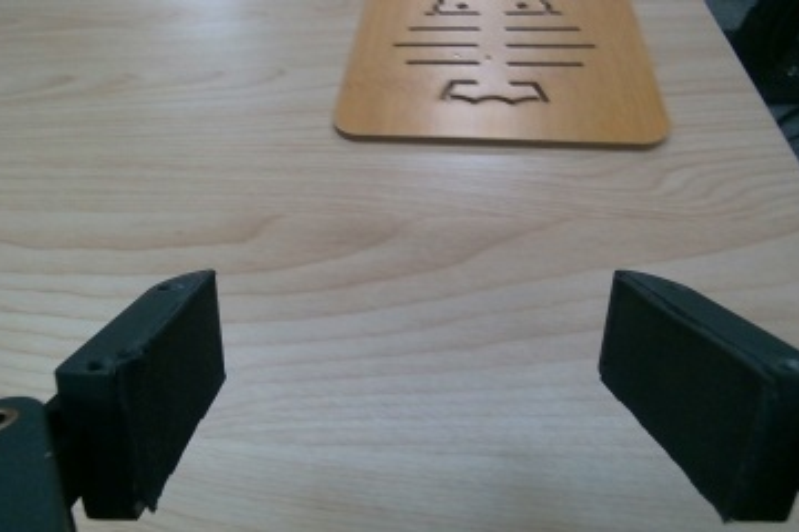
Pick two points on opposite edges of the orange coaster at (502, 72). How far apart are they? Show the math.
Physical span ≈ 13.9 cm
Edges: (347, 73), (651, 73)
Span in pixels = 651 - 347 = 304 px
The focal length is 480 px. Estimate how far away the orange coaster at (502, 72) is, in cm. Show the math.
Depth = focal length * physical span / span in pixels = 480 * 13.9 / 304 = 21.9 cm
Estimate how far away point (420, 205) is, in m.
0.186
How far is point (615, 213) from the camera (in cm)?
17.6
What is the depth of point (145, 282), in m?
0.176
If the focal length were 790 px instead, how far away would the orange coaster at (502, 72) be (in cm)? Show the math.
Depth = focal length * physical span / span in pixels = 790 * 13.9 / 304 = 36.1 cm
